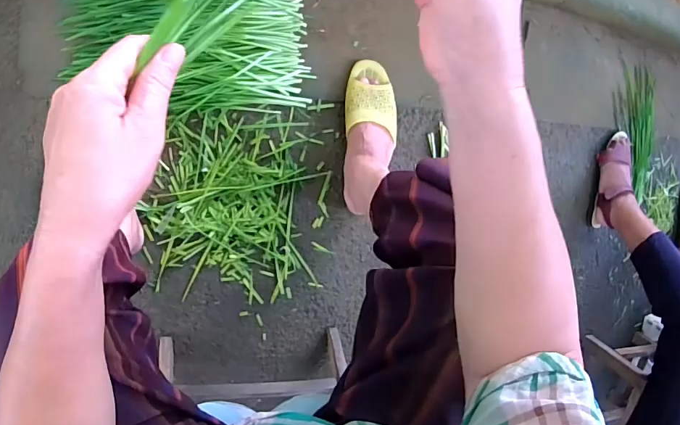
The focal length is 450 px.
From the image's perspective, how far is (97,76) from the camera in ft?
0.669

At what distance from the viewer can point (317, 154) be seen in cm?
78.0

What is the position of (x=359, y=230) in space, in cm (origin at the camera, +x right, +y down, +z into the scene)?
(3.6, 3.4, 82.3)

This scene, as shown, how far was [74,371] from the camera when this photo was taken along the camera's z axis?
0.222 m

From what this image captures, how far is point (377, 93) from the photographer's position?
74.9 centimetres

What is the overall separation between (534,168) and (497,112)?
0.146 ft

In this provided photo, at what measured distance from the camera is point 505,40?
0.212 metres

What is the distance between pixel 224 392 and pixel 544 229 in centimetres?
64.5

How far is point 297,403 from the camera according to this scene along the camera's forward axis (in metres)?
0.493

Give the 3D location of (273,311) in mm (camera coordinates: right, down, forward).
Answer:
(-119, 186, 819)

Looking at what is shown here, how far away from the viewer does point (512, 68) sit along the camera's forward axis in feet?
0.726

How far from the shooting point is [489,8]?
0.203 metres

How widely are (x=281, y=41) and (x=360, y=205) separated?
0.301m

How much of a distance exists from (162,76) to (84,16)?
21.79 inches

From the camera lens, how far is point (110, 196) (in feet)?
0.683

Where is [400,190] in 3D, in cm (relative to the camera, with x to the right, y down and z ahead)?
(7.3, -2.5, 53.5)
